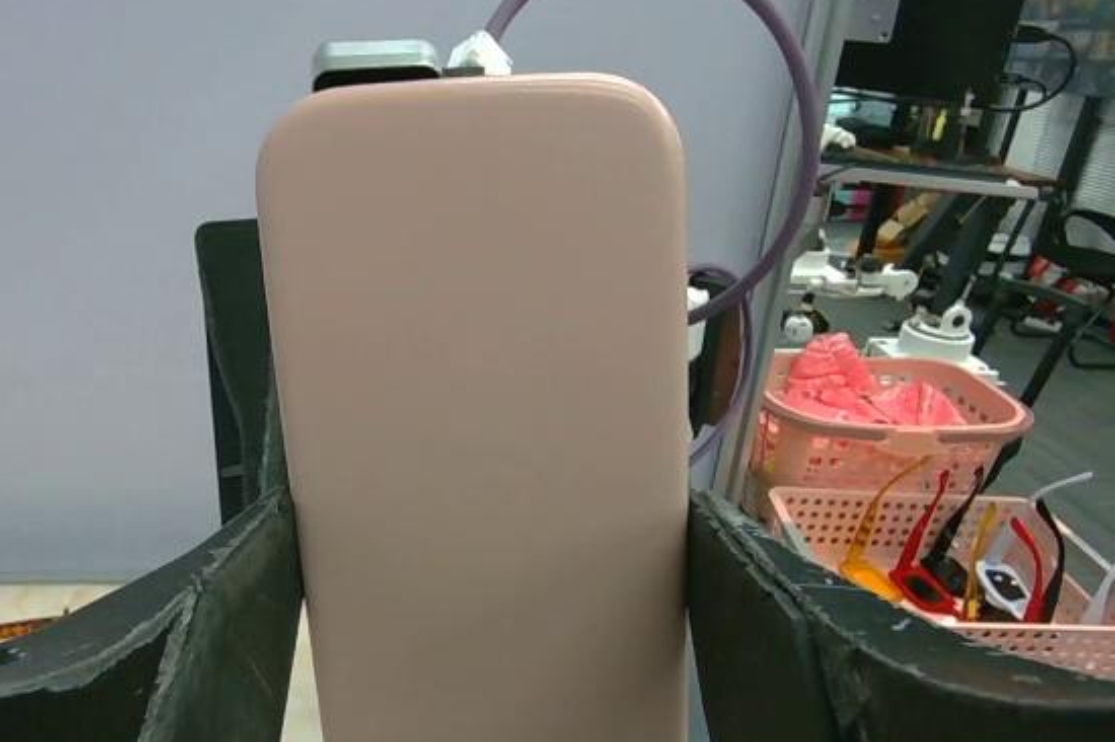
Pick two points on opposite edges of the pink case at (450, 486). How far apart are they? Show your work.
True size ~ 6.8 cm
Edges: (293, 489), (686, 483)
Size in the image = sqrt((686 - 293)**2 + (489 - 483)**2) = 393 px
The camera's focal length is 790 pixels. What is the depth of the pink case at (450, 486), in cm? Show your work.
Depth = focal length * true size / size in the image = 790 * 6.8 / 393 = 13.7 cm
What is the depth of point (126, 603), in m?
0.09
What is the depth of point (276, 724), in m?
0.12
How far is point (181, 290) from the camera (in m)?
0.73
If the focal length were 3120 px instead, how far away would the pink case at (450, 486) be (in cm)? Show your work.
Depth = focal length * true size / size in the image = 3120 * 6.8 / 393 = 54.0 cm
